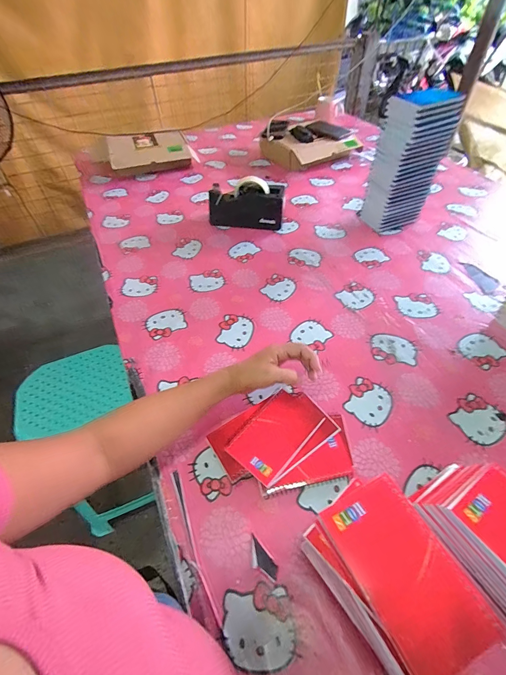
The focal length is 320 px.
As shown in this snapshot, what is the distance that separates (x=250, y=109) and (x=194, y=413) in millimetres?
1631

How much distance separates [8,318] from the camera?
166.8 centimetres

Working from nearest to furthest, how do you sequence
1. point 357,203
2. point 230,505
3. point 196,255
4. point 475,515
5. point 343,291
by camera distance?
point 475,515
point 230,505
point 343,291
point 196,255
point 357,203

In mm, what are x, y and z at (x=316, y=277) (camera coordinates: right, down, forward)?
(147, -139, 749)

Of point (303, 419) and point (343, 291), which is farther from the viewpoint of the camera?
point (343, 291)

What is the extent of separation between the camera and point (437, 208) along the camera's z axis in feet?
3.06

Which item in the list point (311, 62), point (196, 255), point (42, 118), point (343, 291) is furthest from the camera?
point (311, 62)

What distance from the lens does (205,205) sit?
98.6 centimetres

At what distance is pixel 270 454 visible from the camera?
0.45m

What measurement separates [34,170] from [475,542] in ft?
6.01

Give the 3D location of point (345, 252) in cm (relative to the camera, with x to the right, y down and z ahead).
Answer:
(23.2, -21.3, 81.1)

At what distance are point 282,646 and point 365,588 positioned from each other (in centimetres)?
15.8

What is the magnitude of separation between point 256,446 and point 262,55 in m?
1.70

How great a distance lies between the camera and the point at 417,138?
691mm

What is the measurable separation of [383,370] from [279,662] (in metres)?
0.42

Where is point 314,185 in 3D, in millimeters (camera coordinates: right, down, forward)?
(204, -501, 1065)

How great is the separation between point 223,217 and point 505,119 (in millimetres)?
1630

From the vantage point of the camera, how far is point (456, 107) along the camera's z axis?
0.69m

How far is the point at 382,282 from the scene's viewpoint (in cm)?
73.1

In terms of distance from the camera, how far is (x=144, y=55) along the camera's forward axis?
1668mm

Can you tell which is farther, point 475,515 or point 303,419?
point 303,419

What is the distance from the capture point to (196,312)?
683mm

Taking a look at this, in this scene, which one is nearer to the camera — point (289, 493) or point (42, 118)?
point (289, 493)
